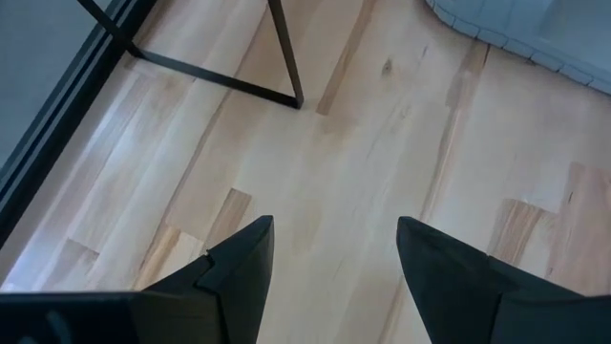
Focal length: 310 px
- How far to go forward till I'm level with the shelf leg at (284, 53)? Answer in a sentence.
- Projected onto the approach axis, the distance from the fingertips to the shelf leg at (284, 53) comes to 14.4 cm.
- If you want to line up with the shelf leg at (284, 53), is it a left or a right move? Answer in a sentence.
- Relative to the gripper, the shelf leg at (284, 53) is on the left.
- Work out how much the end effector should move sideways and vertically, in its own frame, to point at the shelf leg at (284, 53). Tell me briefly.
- Move 2.7 cm to the left and 6.2 cm up.
